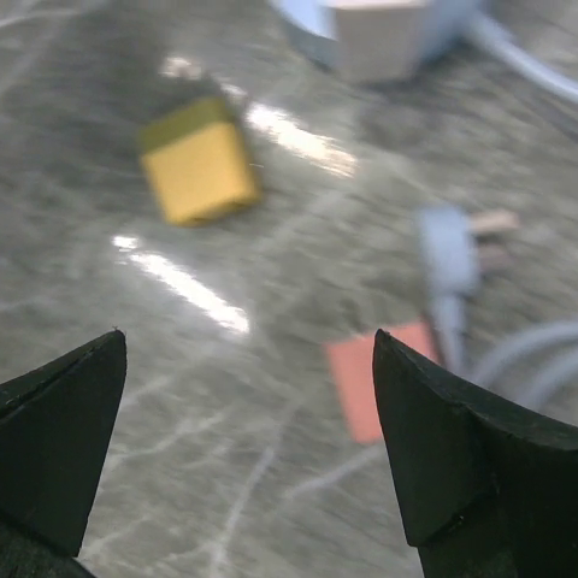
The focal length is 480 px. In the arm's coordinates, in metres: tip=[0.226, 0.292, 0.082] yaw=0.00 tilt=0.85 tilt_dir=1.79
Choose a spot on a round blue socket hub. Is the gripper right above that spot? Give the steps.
Round blue socket hub: at (308, 21)
Spot straight below the gripper: (291, 317)
Gap right in the image ≈ 0.012 m
Gap up in the image ≈ 0.119 m
Image right, in the arm's axes = (cos(yaw), sin(yaw)) = (cos(0.00), sin(0.00)) = (1.000, 0.000)
Image up, in the arm's axes = (-sin(yaw), cos(yaw)) = (0.000, 1.000)
Move = gap right · image right + gap up · image up = 0.012 · (1.000, 0.000) + 0.119 · (0.000, 1.000) = (0.012, 0.119) m
New position = tip + move = (0.226, 0.292) + (0.012, 0.119) = (0.238, 0.411) m
Distance to move = √(0.012² + 0.119²) = 0.120 m
Lined up (within 0.02 m)? 0.120 ≥ 0.02, so no
